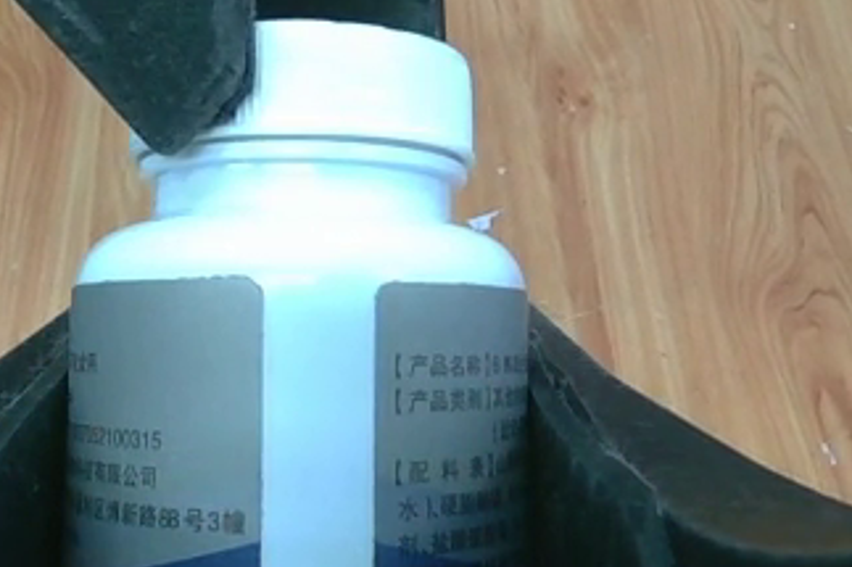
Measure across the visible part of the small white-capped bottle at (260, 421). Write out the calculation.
Actual size ≈ 4.5 cm
Opposite edges: (72, 421), (526, 421)
Size in the image = 526 - 72 = 454 px
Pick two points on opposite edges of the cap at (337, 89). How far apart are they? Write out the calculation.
Actual size ≈ 1.2 cm
Opposite edges: (334, 137), (342, 24)
Size in the image = sqrt((342 - 334)^2 + (137 - 24)^2) = 113 px
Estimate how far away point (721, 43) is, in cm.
49.8
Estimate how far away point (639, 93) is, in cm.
47.6
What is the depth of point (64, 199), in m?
0.413
